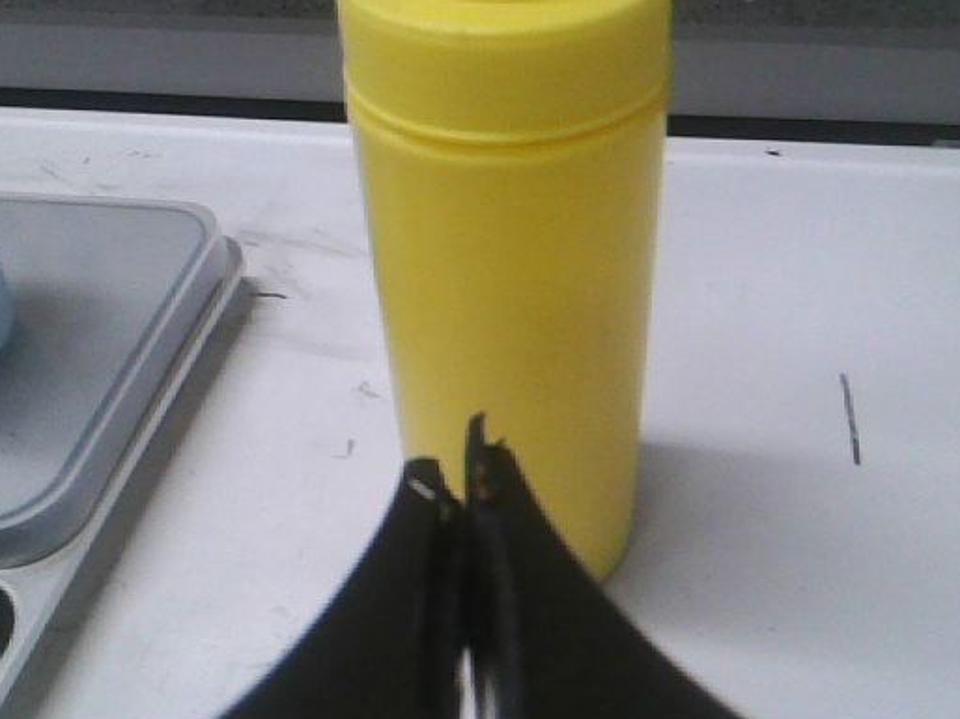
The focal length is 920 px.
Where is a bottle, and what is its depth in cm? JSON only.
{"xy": [507, 14], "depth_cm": 15.0}
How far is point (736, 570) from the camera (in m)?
0.249
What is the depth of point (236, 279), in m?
0.336
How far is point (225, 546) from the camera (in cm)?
26.5
